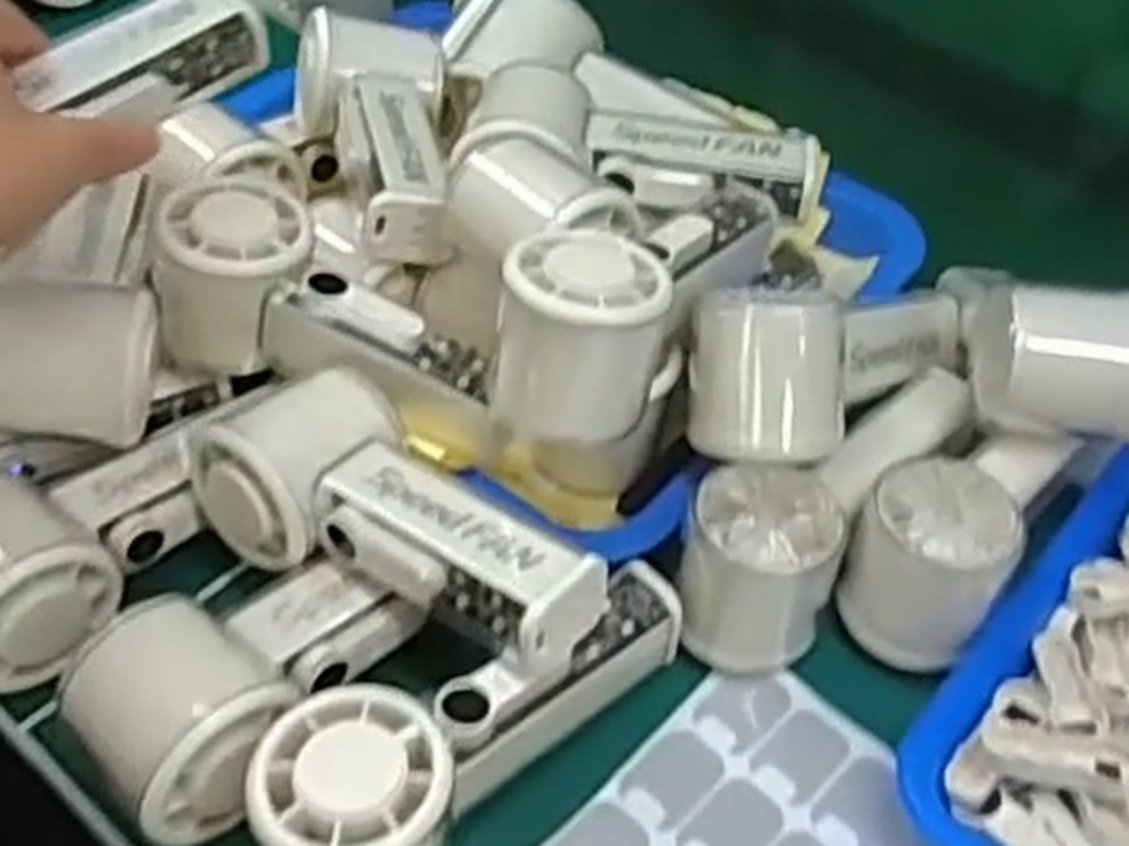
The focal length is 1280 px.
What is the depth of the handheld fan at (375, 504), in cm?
44.7
